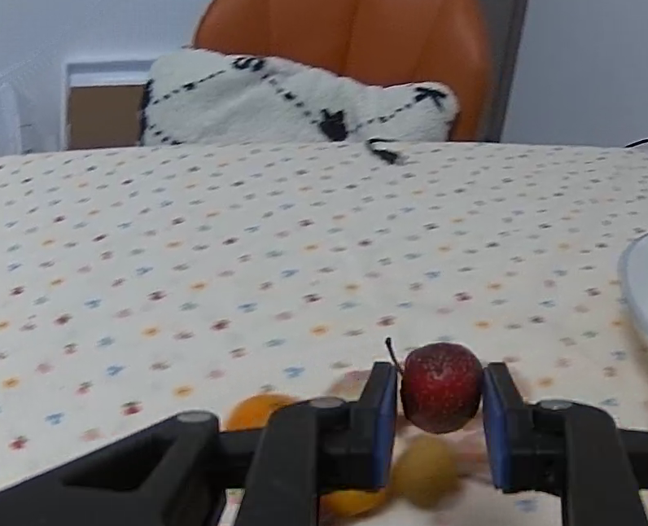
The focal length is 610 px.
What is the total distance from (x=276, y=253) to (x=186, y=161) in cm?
16.3

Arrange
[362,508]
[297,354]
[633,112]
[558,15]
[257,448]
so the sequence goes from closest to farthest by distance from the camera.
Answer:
1. [257,448]
2. [362,508]
3. [297,354]
4. [633,112]
5. [558,15]

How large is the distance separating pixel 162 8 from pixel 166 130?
90.7cm

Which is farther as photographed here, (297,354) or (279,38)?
(279,38)

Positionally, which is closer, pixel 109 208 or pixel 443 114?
pixel 109 208

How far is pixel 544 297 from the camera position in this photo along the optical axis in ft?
1.189

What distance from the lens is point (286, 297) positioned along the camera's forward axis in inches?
13.76

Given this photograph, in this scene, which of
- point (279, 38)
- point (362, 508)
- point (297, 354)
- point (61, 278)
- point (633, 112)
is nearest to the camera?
point (362, 508)

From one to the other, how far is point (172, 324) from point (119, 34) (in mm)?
1530

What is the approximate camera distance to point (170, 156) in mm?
514

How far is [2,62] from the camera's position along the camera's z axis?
1546 mm

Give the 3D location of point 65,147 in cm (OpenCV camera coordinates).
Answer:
(-75.3, -31.3, 160.7)

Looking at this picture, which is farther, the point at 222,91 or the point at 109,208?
the point at 222,91

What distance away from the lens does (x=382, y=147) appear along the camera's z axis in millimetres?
562

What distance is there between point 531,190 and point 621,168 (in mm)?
136

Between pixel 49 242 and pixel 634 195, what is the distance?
49.6 centimetres

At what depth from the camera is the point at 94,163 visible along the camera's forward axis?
495 millimetres

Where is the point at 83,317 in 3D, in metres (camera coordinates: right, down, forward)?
(-0.136, 0.031, 0.321)

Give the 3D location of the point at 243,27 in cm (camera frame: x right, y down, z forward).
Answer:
(-14.3, -37.8, 93.1)

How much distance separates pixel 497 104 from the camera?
75.31 inches

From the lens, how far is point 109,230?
40.2 centimetres

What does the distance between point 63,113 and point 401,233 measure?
57.67 inches

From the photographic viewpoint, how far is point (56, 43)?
1559mm
